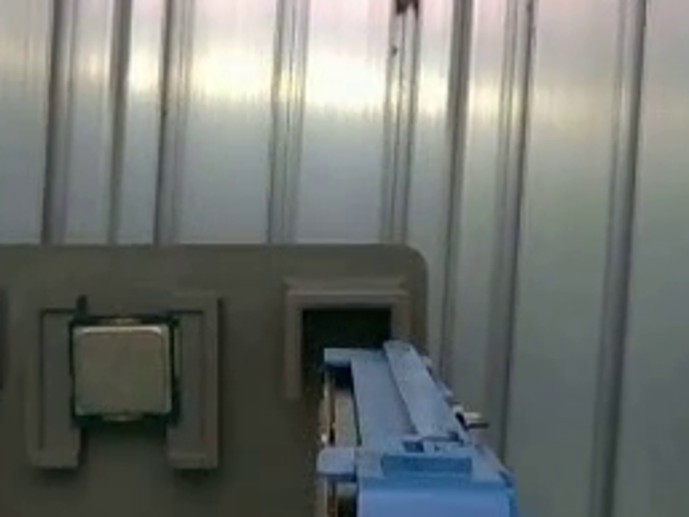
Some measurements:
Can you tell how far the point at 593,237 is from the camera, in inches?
Roughly 14.9 inches from the viewpoint.
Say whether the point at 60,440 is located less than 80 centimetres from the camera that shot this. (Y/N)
Y
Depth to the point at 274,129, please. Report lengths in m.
Estimated at 0.376 metres.
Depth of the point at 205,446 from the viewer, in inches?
The depth is 14.2 inches.
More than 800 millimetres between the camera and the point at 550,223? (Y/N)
N
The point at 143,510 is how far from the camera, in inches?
Maybe 14.5 inches.
